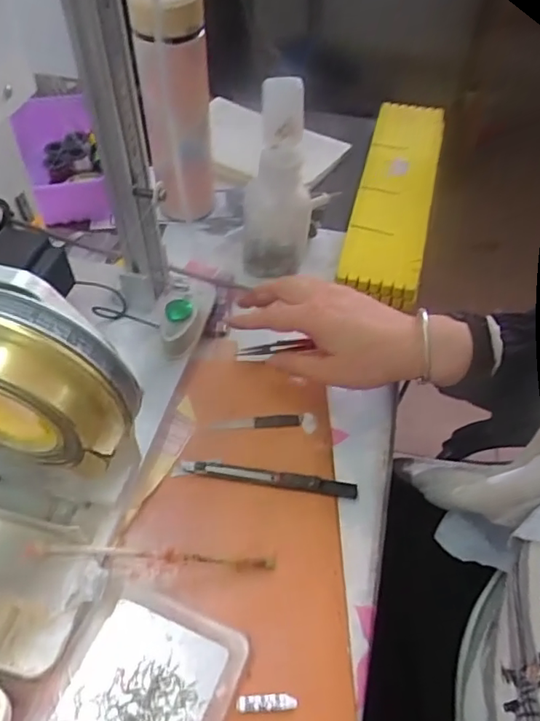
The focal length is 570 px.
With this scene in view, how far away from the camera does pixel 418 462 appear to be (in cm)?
52.4

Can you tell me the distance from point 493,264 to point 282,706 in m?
1.456

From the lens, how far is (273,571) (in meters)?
0.404

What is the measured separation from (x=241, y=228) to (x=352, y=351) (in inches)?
10.12

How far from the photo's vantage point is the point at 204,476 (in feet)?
1.474

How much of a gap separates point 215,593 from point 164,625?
3.9 cm

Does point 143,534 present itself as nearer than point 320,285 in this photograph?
Yes

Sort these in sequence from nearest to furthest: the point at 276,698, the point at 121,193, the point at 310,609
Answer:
1. the point at 276,698
2. the point at 310,609
3. the point at 121,193

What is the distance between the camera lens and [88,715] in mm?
346

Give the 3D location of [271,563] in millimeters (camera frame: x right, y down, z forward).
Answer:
(1, 145, 408)

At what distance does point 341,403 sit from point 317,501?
9.2cm

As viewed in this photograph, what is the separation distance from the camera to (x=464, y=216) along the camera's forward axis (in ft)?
4.962

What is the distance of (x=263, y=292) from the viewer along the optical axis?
0.484 metres

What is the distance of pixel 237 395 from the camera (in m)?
0.495

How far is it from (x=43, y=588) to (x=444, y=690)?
0.320 meters

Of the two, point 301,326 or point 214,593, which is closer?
point 214,593

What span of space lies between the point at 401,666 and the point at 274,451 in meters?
0.207

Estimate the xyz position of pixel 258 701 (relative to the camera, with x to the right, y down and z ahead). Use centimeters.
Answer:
(-0.7, 21.1, 35.3)

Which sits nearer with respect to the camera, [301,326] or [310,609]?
[310,609]

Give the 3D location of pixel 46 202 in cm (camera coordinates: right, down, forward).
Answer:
(-23.3, -16.5, 59.6)

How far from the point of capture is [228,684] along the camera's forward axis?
1.173ft

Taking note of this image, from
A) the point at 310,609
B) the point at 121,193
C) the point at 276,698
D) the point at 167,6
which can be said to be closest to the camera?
the point at 276,698

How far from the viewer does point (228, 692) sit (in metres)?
0.355
